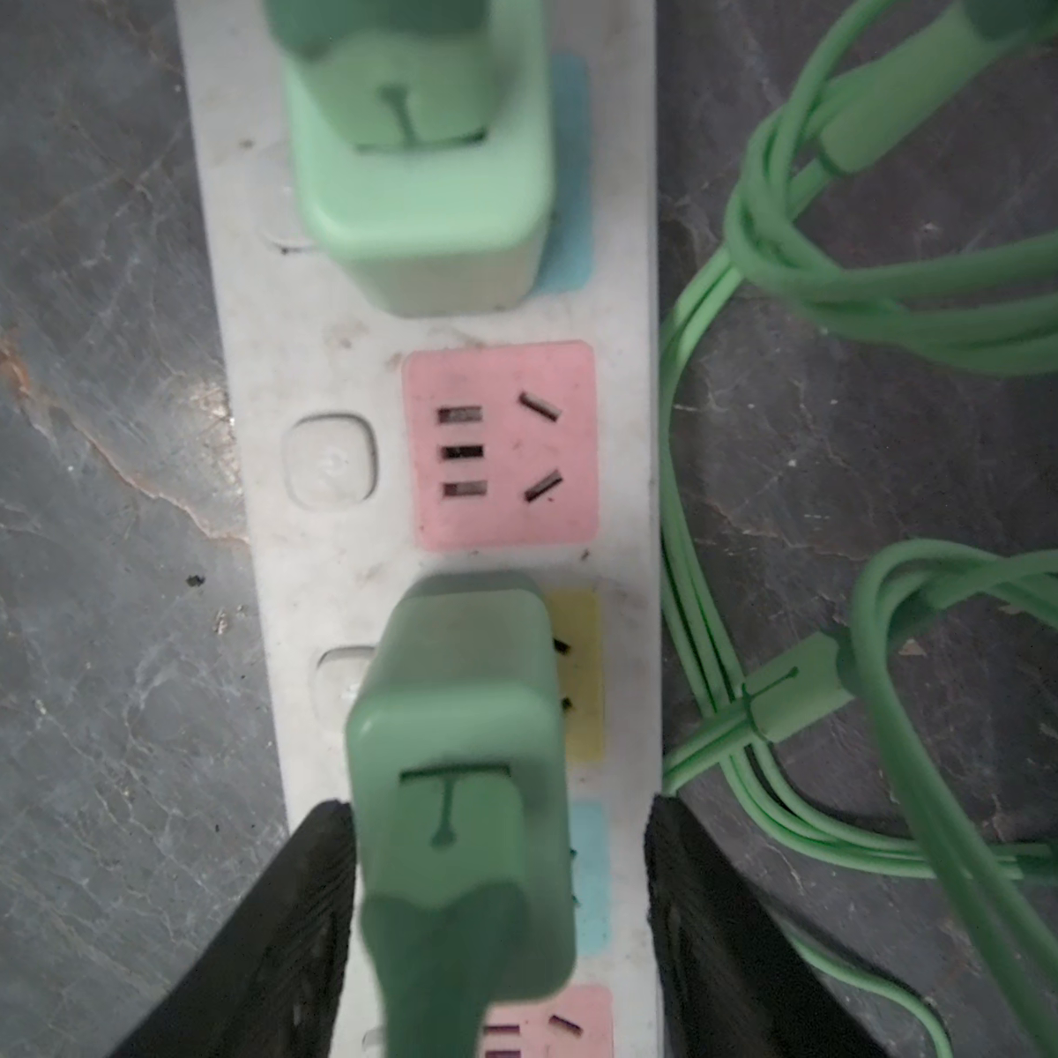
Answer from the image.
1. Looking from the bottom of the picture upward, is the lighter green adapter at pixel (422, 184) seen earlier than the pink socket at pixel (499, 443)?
No
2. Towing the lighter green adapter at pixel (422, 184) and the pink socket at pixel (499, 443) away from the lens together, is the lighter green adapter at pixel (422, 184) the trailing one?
Yes
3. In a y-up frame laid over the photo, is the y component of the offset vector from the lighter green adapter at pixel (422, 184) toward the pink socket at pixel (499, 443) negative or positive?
Negative
